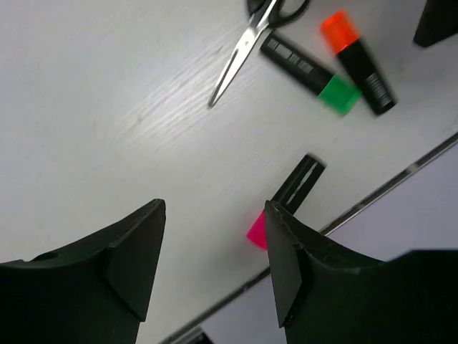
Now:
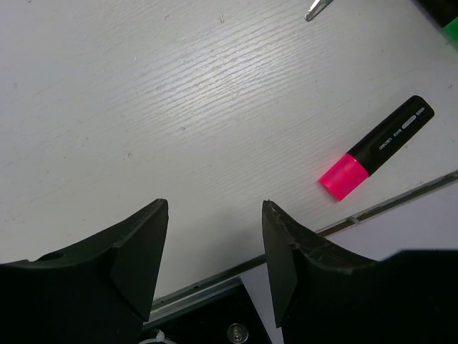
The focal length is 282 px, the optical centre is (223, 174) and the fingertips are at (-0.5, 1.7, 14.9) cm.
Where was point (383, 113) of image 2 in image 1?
[287, 170]
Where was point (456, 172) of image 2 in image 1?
[358, 204]
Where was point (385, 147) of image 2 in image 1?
[291, 202]
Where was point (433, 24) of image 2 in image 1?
[310, 93]
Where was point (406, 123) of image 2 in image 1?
[304, 178]
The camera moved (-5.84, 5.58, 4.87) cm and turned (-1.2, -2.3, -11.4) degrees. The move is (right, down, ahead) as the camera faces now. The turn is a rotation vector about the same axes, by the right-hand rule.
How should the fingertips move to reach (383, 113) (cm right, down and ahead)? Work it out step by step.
In image 1: (287, 170)
Lens distortion: small
Corrected for the turn = (287, 170) rotated by (1.2, 2.3, 11.4) degrees = (299, 178)
Parallax in x = 299 - 383 = -84 px
Pixels from centre = 299 - 223 = 76 px
Depth = (focal length * move right - pixels from centre * move ahead) / parallax = (282 * (-5.84) - 76 * 4.87) / (-84) = (-1646.88 - 370.12) / (-84) = -2017 / (-84) = 24.0 cm
Right of the camera ~ 13.8 cm
Down from the camera ~ -5.2 cm
From the fingertips = (right, down, depth) - fingertips = (13.8, -5.2, 24.0) - (-0.5, 1.7, 14.9) = (14.3, -6.9, 9.1) cm
Would the fingertips close on that exact spot? no
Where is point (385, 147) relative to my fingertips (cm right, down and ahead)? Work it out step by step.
In image 1: (291, 202)
Lens distortion: small
Corrected for the turn = (291, 202) rotated by (1.2, 2.3, 11.4) degrees = (296, 210)
Parallax in x = 296 - 385 = -89 px
Pixels from centre = 296 - 223 = 73 px
Depth = (focal length * move right - pixels from centre * move ahead) / parallax = (282 * (-5.84) - 73 * 4.87) / (-89) = (-1646.88 - 355.51) / (-89) = -2002.39 / (-89) = 22.5 cm
Right of the camera = (x - centre x) * depth / focal length = (385 - 223) * 22.5 / 282 = 12.9 cm
Down from the camera = (y - centre y) * depth / focal length = (147 - 174) * 22.5 / 282 = -2.2 cm
From the fingertips = (right, down, depth) - fingertips = (12.9, -2.2, 22.5) - (-0.5, 1.7, 14.9) = (13.4, -3.9, 7.6) cm
Would the fingertips close on that exact spot? no
